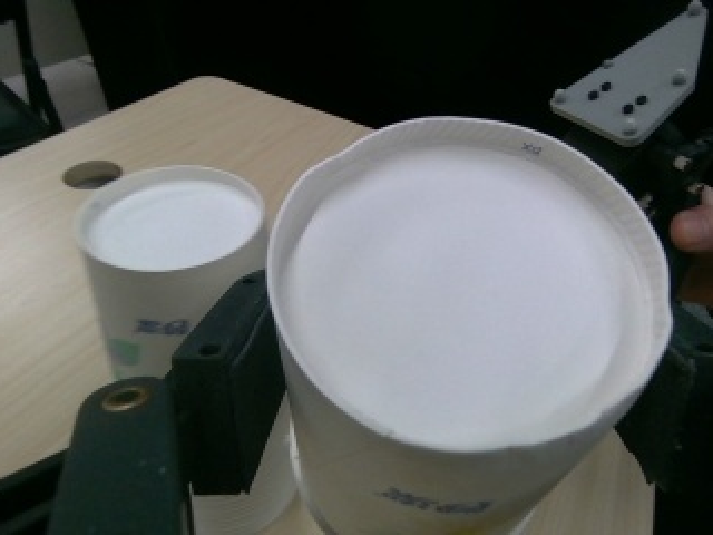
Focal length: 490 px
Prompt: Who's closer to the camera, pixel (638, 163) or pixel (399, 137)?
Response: pixel (399, 137)

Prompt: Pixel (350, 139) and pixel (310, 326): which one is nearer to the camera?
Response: pixel (310, 326)

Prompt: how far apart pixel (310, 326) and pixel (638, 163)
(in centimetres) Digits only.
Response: 20.1

